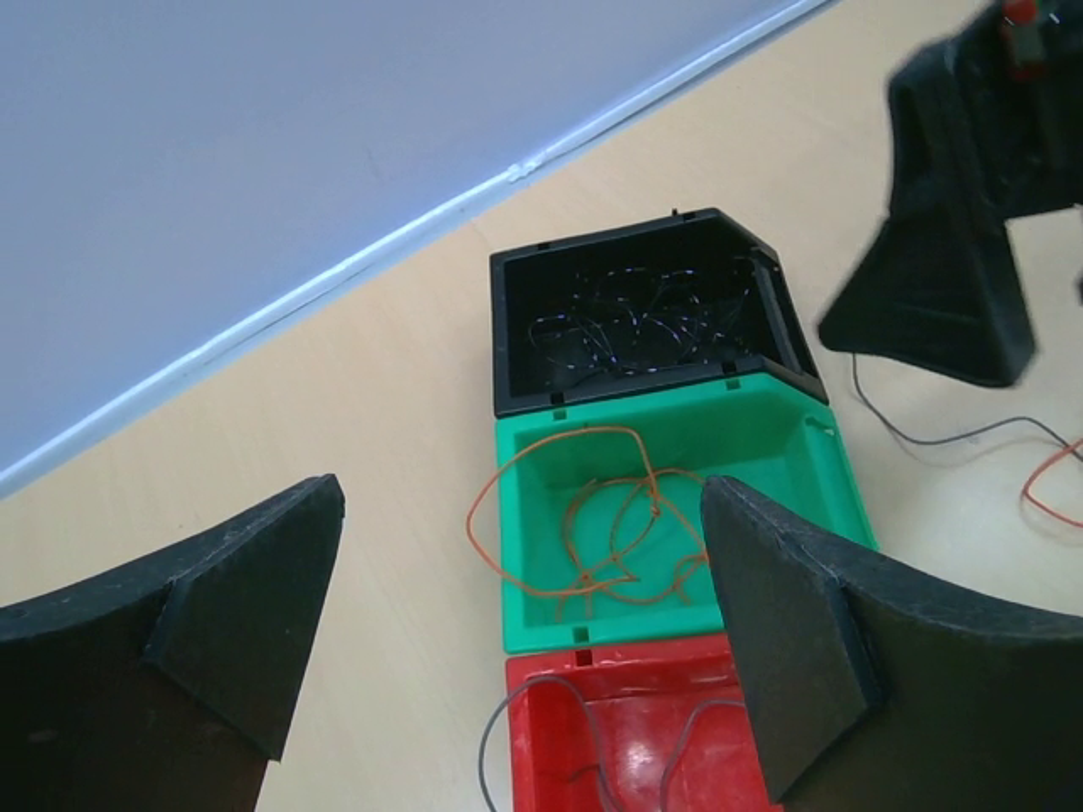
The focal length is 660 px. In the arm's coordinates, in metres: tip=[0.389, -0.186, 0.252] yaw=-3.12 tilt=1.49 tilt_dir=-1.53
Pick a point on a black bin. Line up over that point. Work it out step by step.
Black bin: at (667, 303)
Spot straight below the gripper: (614, 659)
Error right in the image ~ 0.043 m
Error up in the image ~ 0.229 m
Image right, in the arm's axes = (cos(yaw), sin(yaw)) = (cos(-3.12), sin(-3.12)) = (-1.000, -0.022)
Image up, in the arm's axes = (-sin(yaw), cos(yaw)) = (0.022, -1.000)
Move = error right * image right + error up * image up = 0.043 * (-1.000, -0.022) + 0.229 * (0.022, -1.000) = (-0.038, -0.230) m
New position = tip + move = (0.389, -0.186) + (-0.038, -0.230) = (0.351, -0.416) m
Distance to move = sqrt((-0.038)**2 + (-0.230)**2) = 0.233 m
Lined up already (within 0.02 m)? 0.233 >= 0.02, so no
